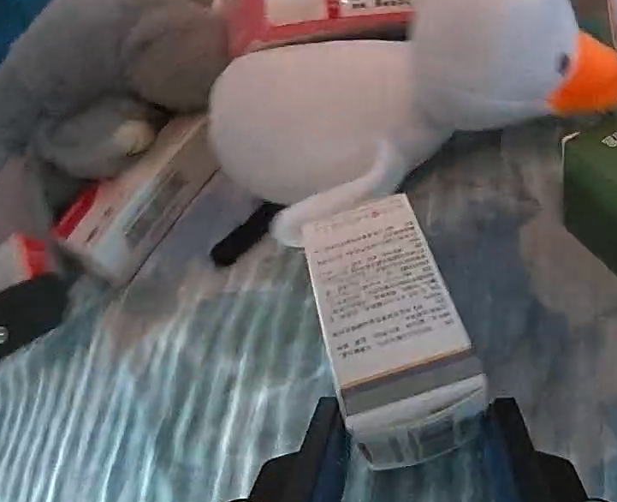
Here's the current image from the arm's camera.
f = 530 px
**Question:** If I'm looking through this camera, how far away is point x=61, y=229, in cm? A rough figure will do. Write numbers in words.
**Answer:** twenty-two centimetres

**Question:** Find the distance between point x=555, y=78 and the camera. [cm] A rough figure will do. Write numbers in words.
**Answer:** twelve centimetres

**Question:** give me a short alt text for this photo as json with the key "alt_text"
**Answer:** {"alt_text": "a white box with printed text between black gripper fingers, with plush toys and other boxes on a blue and grey fabric"}

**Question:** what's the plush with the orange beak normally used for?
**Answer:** it's a stuffed toy, so it's normally for cuddling or playing with.

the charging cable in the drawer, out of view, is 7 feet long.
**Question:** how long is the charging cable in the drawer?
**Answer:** the charging cable is 7 feet long.

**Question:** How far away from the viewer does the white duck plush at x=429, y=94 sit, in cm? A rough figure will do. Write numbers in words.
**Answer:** fourteen centimetres

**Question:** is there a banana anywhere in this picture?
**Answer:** no, there's no banana in view.

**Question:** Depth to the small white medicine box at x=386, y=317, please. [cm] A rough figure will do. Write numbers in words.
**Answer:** twelve centimetres

